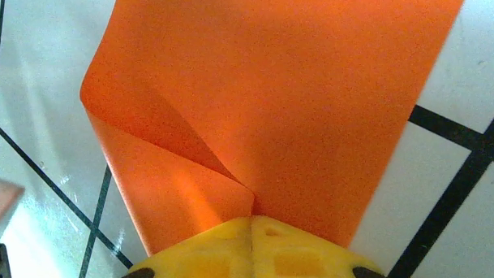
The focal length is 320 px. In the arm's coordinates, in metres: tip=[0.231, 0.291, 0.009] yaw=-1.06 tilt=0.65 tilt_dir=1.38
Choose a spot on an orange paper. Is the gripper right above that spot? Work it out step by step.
Orange paper: pixel (261, 65)
Going straight down, the gripper lands at: (254, 231)
Error right in the picture ≈ 0.005 m
Error up in the picture ≈ 0.049 m
Picture right, in the arm's axes = (cos(yaw), sin(yaw)) = (cos(-1.06), sin(-1.06)) = (0.489, -0.872)
Picture up, in the arm's axes = (-sin(yaw), cos(yaw)) = (0.872, 0.489)
Move = error right * picture right + error up * picture up = 0.005 * (0.489, -0.872) + 0.049 * (0.872, 0.489) = (0.045, 0.020) m
Target = tip + move = (0.231, 0.291) + (0.045, 0.020) = (0.276, 0.311) m
Length of the move = sqrt(0.045^2 + 0.020^2) = 0.049 m
Lined up (within 0.02 m)? 0.049 >= 0.02, so no
